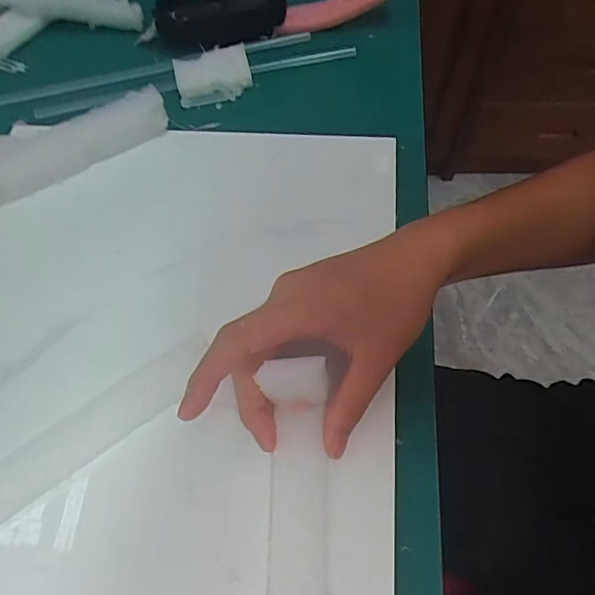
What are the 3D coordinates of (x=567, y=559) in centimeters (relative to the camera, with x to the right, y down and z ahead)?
(21.1, 20.6, 40.4)

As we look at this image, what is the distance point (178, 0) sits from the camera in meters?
0.453

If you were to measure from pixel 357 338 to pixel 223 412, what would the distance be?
0.089m

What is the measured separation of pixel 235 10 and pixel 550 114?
90.9 centimetres

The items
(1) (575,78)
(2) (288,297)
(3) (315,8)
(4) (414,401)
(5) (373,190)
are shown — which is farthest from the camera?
(1) (575,78)

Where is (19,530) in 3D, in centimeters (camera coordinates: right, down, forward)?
(-14.6, 12.2, 27.0)

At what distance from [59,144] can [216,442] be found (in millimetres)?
245

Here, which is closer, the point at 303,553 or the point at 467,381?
the point at 303,553

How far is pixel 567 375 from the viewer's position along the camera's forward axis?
1.079 metres

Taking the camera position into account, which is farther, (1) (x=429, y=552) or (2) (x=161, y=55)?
(2) (x=161, y=55)

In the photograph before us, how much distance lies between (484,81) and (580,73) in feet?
0.597

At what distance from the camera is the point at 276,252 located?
0.351 meters

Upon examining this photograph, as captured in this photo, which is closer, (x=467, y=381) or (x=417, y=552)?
(x=417, y=552)

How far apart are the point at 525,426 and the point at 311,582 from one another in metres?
0.270

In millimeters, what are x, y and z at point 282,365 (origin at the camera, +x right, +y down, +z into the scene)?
(-7, 31, 232)

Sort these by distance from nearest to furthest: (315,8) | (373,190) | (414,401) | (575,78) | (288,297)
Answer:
(288,297)
(414,401)
(373,190)
(315,8)
(575,78)

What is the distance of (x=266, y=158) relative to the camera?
0.379 m

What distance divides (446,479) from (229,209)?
0.286 meters

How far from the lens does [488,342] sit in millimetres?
1111

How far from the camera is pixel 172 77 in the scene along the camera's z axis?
0.422 m

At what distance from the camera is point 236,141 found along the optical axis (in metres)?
0.388

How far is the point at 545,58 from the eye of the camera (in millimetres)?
954

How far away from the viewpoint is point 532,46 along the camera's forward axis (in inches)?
36.57
